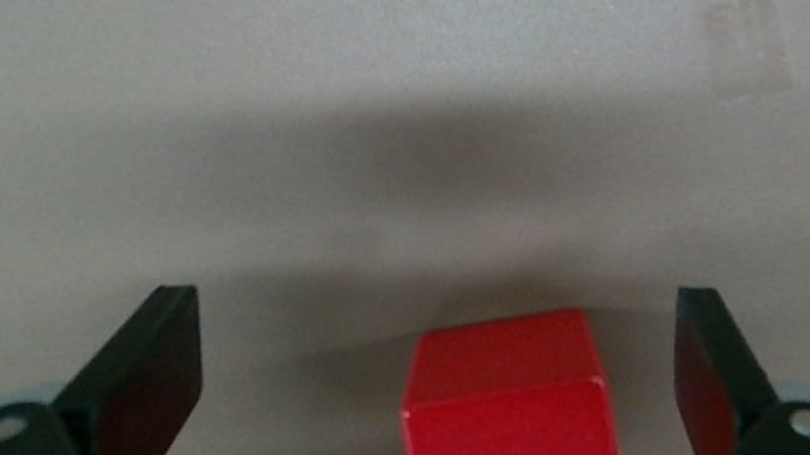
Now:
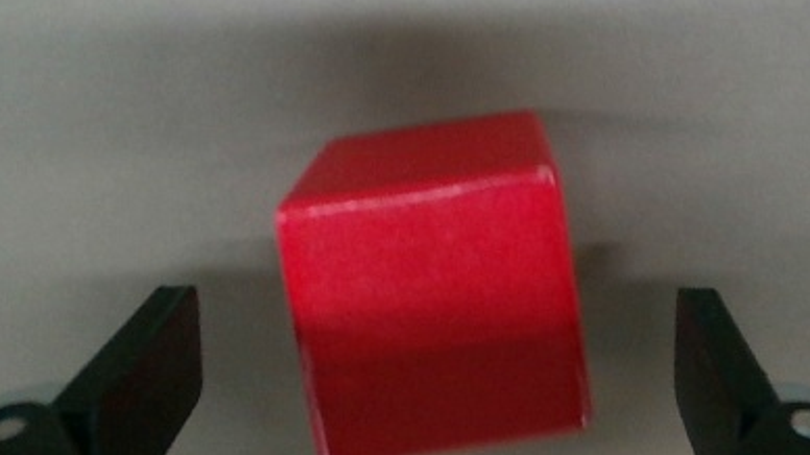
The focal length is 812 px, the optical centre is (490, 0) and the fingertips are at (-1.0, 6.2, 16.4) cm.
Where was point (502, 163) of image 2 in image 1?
[563, 368]
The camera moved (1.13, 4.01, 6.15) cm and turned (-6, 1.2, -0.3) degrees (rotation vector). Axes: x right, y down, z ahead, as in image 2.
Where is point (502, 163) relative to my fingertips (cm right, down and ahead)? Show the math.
Match in image 1: (563, 368)
Lens distortion: small
With the camera's turn undone = (563, 368) rotated by (6, -1.2, 0.3) degrees = (542, 270)
Shift in y = 270 - 163 = 107 px
Pixels from centre = 270 - 0 = 270 px
Depth = (focal length × move down - pixels from centre × move ahead) / shift = (812 × 4.01 - 270 × 6.15) / 107 = (3256.12 - 1660.5) / 107 = 1595.62 / 107 = 14.9 cm
Right of the camera = (x - centre x) × depth / focal length = (502 - 490) × 14.9 / 812 = 0.2 cm
Down from the camera = (y - centre y) × depth / focal length = (163 - 0) × 14.9 / 812 = 3.0 cm
From the fingertips = (right, down, depth) - fingertips = (0.2, 3.0, 14.9) - (-1.0, 6.2, 16.4) = (1.2, -3.2, -1.5) cm
Between the fingers? no
